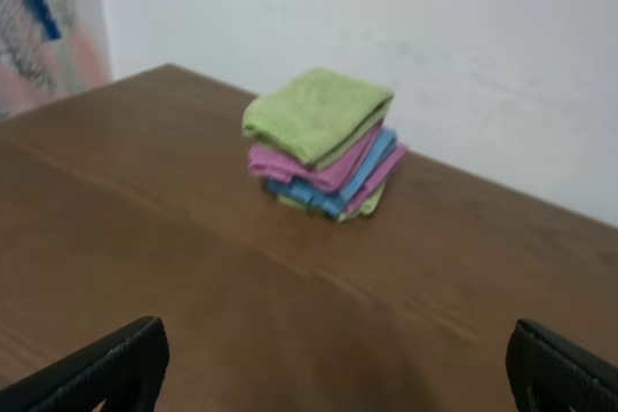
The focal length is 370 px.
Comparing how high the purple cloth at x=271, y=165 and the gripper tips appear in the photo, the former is higher.
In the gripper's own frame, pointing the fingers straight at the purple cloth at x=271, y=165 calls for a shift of 6.8 centimetres to the left and 6.6 centimetres down.
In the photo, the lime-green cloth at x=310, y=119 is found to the left of the gripper.
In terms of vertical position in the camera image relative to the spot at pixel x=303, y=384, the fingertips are further up.
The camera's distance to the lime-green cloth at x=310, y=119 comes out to 39.7 centimetres.
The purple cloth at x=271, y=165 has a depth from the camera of 40.6 centimetres.
